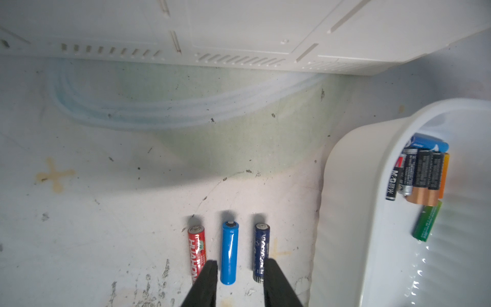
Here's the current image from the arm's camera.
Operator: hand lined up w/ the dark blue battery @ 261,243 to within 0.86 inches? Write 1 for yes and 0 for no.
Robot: 0
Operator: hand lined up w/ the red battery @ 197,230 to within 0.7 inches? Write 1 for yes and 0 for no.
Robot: 0
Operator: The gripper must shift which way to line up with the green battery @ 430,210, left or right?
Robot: Right, no doubt.
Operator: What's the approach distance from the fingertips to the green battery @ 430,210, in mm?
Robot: 73 millimeters in the pointing direction.
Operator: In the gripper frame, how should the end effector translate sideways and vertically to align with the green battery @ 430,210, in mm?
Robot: In the gripper frame, pointing the fingers straight at the green battery @ 430,210 calls for a shift of 193 millimeters right and 31 millimeters down.
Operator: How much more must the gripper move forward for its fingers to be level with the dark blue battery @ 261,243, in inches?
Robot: 1.6 inches ahead.
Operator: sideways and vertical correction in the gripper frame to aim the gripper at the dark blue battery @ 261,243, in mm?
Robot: Move the gripper 18 millimeters right and 36 millimeters down.
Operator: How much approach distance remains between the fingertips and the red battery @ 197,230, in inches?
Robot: Close to 1.5 inches.
